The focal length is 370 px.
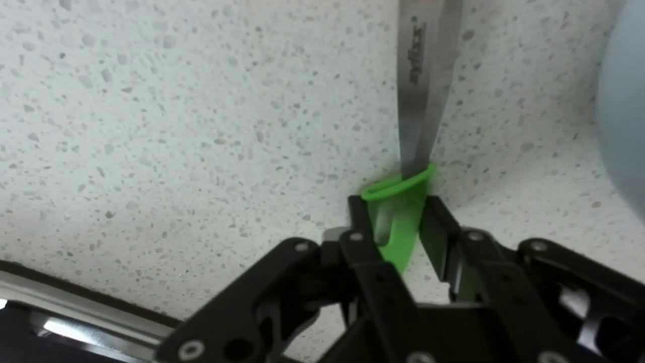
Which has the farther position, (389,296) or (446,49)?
(446,49)

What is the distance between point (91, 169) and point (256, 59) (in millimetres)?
86

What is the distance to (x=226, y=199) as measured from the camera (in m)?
0.167

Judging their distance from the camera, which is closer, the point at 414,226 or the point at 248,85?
the point at 248,85

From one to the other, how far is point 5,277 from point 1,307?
0.55 inches

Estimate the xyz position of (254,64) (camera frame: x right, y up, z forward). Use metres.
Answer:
(-0.026, 0.044, 0.137)

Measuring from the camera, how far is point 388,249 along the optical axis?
0.170 meters

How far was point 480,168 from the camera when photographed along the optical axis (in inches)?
6.47

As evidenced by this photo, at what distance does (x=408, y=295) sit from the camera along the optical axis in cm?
9.1

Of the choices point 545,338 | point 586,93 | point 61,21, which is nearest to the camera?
point 545,338

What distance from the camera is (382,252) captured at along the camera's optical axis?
0.170 meters

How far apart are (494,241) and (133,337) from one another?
7.15 inches

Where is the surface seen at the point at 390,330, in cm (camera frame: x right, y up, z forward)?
(1.3, -3.1, 7.6)

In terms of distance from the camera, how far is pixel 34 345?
0.169 m

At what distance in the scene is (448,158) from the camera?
161mm

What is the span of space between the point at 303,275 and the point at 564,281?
0.251ft

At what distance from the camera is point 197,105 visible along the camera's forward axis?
0.472 ft

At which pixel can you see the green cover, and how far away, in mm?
(401, 230), 166 mm
